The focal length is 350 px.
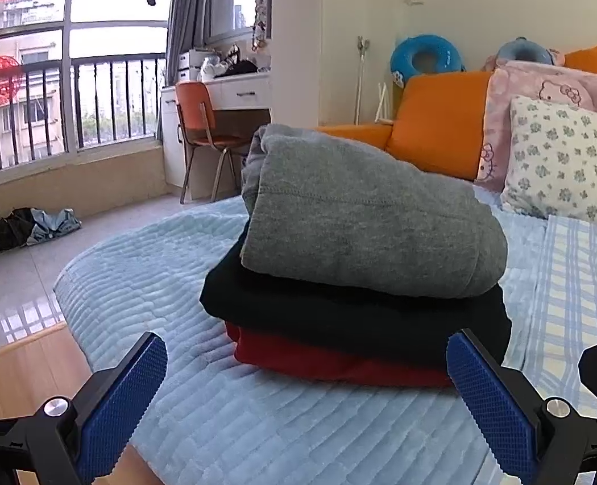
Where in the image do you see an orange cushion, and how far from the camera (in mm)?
[437, 124], 1084 mm

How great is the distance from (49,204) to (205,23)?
70.36 inches

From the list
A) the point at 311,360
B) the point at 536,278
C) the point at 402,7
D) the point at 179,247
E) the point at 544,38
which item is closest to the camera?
the point at 311,360

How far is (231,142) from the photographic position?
78.97 inches

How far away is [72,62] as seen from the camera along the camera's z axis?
1.80 meters

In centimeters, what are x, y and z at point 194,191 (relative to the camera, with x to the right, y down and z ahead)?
(-73.6, -35.8, 237.1)

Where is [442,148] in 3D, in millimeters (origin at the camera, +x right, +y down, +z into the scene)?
(481, -314, 1067)

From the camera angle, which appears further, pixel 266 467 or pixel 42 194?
pixel 42 194

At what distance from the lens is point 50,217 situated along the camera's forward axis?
1.77 m

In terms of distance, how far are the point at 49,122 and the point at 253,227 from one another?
96.83 inches

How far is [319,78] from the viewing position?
4.247 feet

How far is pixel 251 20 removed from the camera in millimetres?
2141

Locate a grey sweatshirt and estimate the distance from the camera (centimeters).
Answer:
(369, 220), 24.6 centimeters

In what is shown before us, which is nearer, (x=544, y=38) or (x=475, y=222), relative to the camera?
(x=475, y=222)

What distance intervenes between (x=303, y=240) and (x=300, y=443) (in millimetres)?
165

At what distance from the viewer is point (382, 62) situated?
1.45m

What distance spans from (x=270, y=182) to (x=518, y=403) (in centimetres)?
21.0

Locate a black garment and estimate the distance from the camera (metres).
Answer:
(346, 311), 0.263 metres

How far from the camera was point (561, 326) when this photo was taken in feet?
1.18

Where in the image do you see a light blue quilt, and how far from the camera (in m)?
[301,459], 0.236 m

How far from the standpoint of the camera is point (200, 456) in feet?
0.78
